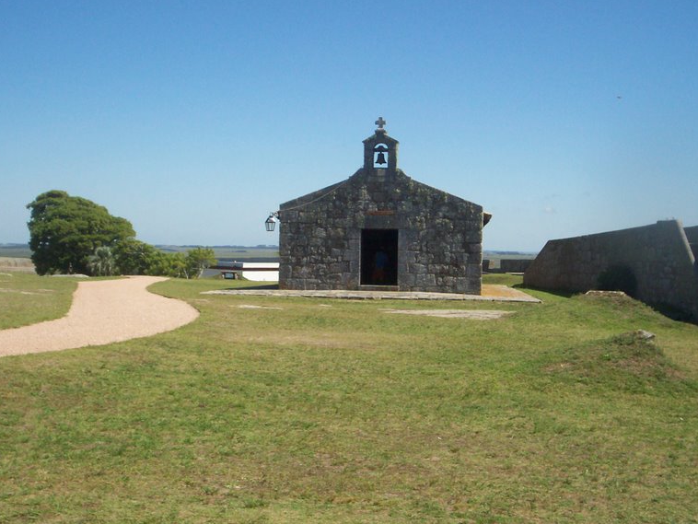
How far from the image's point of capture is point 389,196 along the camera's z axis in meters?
25.0

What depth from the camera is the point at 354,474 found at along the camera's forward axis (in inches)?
237

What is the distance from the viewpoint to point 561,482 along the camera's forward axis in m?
5.84

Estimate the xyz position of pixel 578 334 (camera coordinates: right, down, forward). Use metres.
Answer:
(4.32, 1.37, 14.27)

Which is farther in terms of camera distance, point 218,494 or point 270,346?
point 270,346

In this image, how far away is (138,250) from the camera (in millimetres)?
54709

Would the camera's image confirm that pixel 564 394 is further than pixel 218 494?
Yes

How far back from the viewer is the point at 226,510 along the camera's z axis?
5.21 metres

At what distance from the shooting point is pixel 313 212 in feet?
82.6

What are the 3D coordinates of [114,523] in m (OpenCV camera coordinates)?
(-1.52, 1.69, 4.92)

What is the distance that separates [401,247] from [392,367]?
48.3 ft

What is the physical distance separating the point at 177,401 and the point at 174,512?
309 centimetres

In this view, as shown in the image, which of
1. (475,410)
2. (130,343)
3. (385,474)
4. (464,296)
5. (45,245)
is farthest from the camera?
(45,245)

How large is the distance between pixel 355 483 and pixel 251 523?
1088 mm

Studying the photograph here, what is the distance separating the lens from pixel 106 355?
10.2 metres

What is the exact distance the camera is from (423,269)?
25034 millimetres

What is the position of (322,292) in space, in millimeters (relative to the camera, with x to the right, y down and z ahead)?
(-830, 959, 23901)

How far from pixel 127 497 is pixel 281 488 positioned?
1.11 m

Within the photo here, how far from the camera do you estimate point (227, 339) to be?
12.8 meters

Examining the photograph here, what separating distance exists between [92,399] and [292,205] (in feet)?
57.6

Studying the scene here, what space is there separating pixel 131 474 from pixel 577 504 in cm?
337

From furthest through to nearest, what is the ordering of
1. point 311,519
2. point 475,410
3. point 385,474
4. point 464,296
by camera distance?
1. point 464,296
2. point 475,410
3. point 385,474
4. point 311,519

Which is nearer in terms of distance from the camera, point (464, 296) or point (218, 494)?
point (218, 494)
